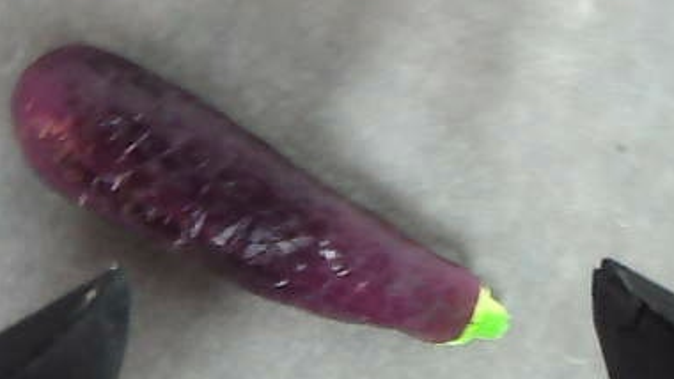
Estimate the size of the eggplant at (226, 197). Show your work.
Real size ≈ 16.7 cm
Edge pixels: (16, 84), (487, 338)
Size in the image = √((487 − 16)² + (338 − 84)²) = 535 px
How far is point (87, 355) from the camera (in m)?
0.113
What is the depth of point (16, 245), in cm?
22.4
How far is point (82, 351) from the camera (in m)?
0.111
